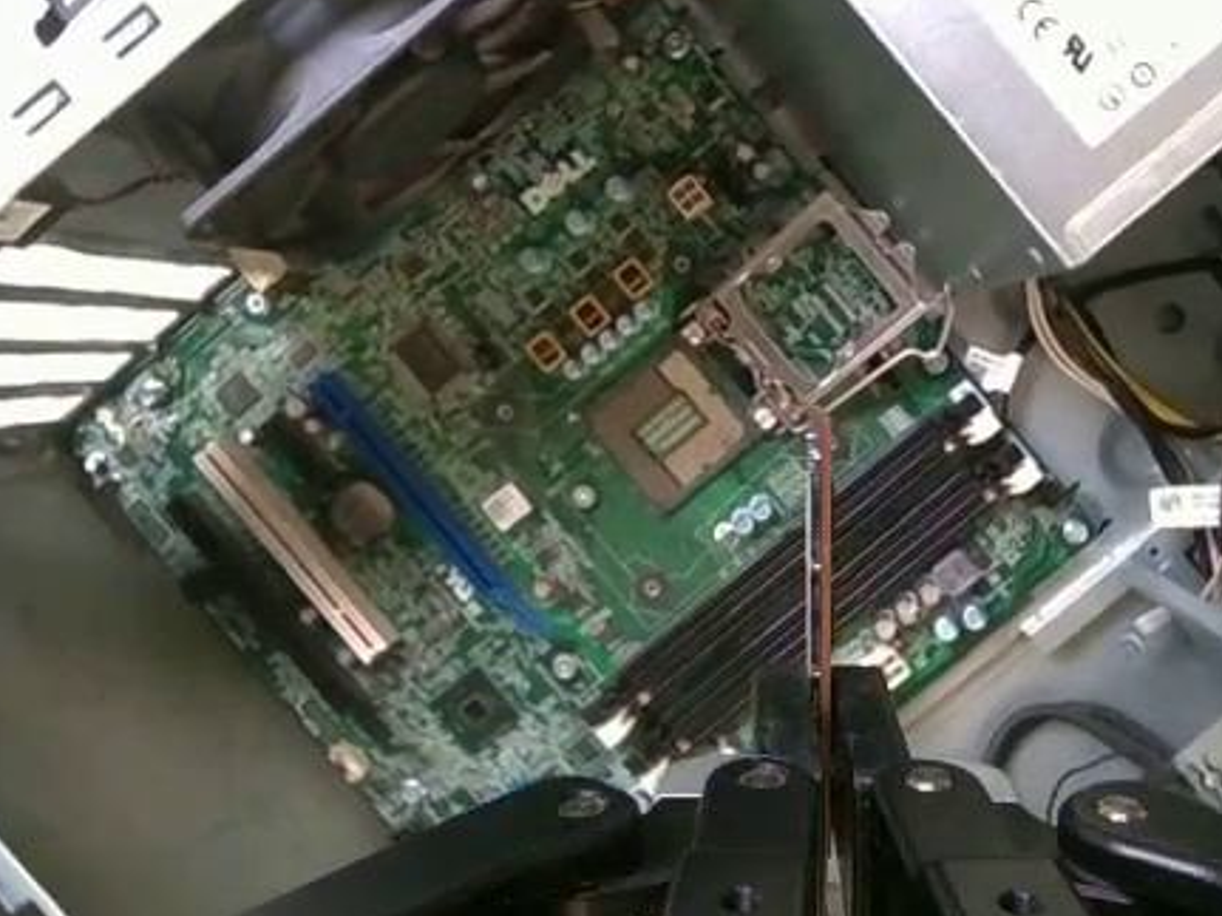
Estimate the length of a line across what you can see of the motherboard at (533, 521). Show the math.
Actual size ≈ 24.6 cm
Edge pixels: (295, 712), (887, 239)
Apparent size = sqrt((887 - 295)^2 + (712 - 239)^2) = 758 px
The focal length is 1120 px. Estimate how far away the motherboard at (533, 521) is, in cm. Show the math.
Distance from the camera = focal length * actual size / apparent size = 1120 * 24.6 / 758 = 36.3 cm
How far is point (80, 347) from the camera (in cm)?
32.4
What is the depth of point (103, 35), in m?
0.203
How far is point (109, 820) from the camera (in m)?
0.279
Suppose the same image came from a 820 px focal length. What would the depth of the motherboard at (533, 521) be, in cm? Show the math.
Distance from the camera = focal length * actual size / apparent size = 820 * 24.6 / 758 = 26.6 cm
